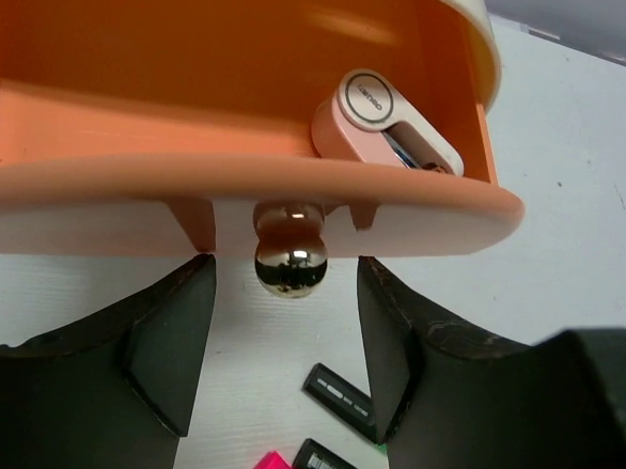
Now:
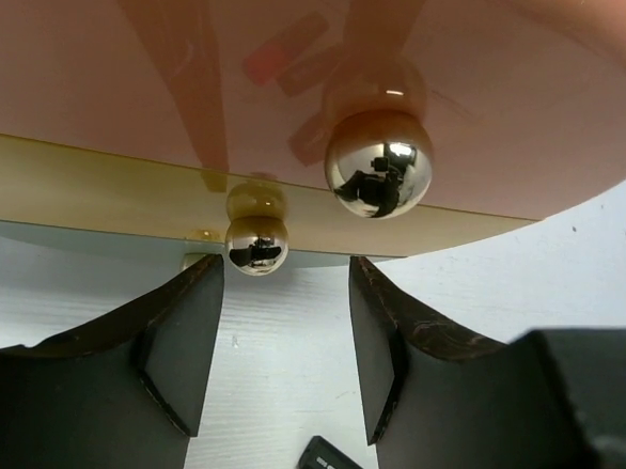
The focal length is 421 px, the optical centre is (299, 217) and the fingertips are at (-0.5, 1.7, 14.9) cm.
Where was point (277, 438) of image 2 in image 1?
[283, 366]
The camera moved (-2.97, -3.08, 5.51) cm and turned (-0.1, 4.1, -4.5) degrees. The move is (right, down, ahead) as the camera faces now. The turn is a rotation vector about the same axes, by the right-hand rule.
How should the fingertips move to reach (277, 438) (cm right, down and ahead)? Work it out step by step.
In image 1: (283, 366)
Lens distortion: small
With the camera's turn undone = (283, 366) rotated by (0.1, -4.1, 4.5) degrees = (241, 363)
Parallax in y = 363 − 438 = -75 px
Pixels from centre = 363 − 217 = 146 px
Depth = (focal length × move down − pixels from centre × move ahead) / parallax = (421 × (-3.08) − 146 × 5.51) / (-75) = (-1296.68 − 804.46) / (-75) = -2101.14 / (-75) = 28.0 cm
Right of the camera = (x − centre x) × depth / focal length = (277 − 299) × 28.0 / 421 = -1.5 cm
Down from the camera = (y − centre y) × depth / focal length = (438 − 217) × 28.0 / 421 = 14.7 cm
Offset = (right, down, depth) − fingertips = (-1.5, 14.7, 28.0) − (-0.5, 1.7, 14.9) = (-1.0, 13.0, 13.1) cm
Would the fingertips close on that exact spot? no
